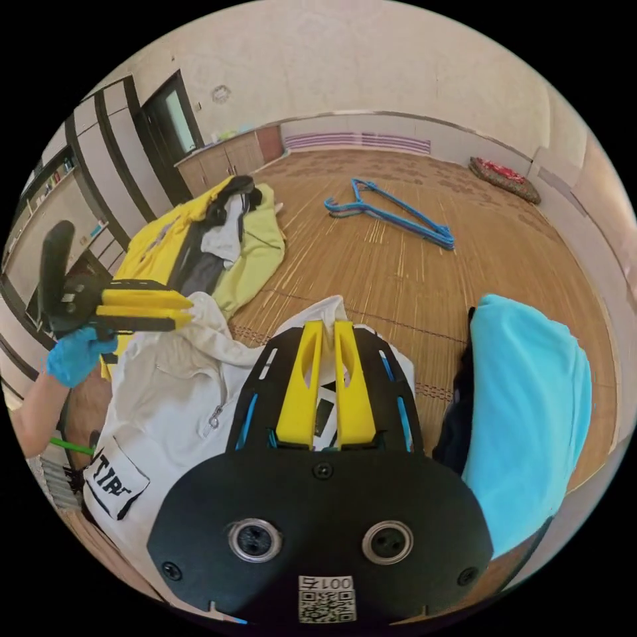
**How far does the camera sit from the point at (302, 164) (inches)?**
39.9in

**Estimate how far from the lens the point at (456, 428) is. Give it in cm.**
16.3cm

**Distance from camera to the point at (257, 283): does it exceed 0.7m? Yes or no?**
no

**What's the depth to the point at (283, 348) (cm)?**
9.3cm

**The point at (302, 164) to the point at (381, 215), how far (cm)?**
102.2cm

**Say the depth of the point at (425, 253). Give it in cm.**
38.0cm

